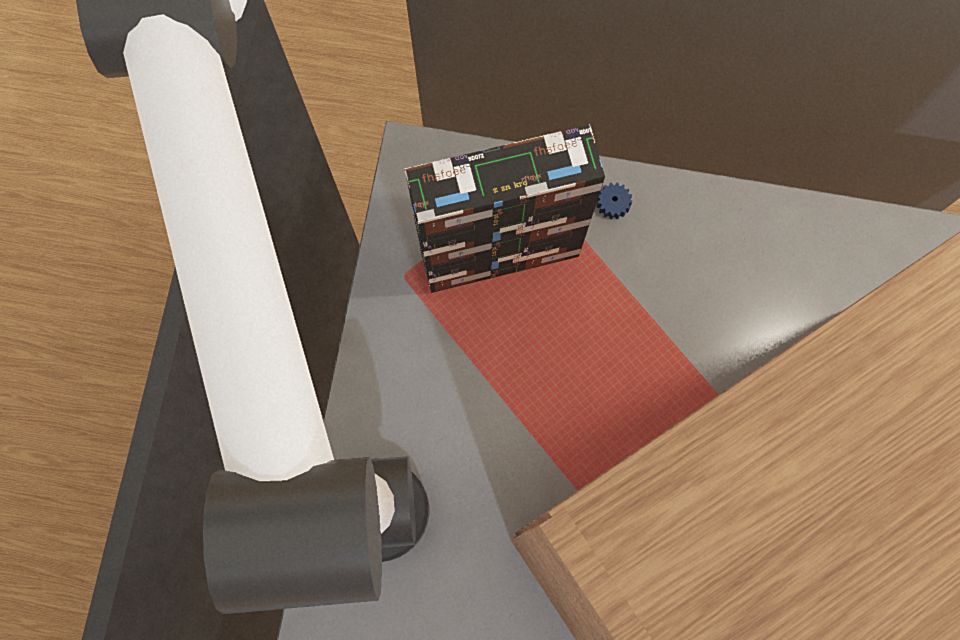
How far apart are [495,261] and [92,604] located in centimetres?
55.6

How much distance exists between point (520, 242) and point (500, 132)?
0.640 metres

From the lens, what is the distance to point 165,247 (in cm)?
201.1

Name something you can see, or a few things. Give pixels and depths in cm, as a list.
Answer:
- box (505,207): 101.4 cm

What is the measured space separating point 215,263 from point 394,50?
151.8 cm

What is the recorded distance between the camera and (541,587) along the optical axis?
118.1cm

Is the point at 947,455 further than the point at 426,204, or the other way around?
the point at 426,204

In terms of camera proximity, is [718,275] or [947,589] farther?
[718,275]

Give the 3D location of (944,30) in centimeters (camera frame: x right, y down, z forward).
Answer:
(55.0, -34.2, 122.0)

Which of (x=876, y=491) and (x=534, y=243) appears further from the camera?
(x=534, y=243)

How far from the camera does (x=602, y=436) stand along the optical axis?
4.007 feet

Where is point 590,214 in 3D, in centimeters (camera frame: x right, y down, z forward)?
(11.9, -11.3, 110.9)

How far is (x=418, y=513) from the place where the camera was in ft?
3.831

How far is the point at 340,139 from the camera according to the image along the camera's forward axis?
2.060 metres

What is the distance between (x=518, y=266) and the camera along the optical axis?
1242mm

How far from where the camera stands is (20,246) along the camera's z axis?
6.600ft

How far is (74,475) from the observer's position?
1.913 m

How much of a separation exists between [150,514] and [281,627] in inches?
10.01
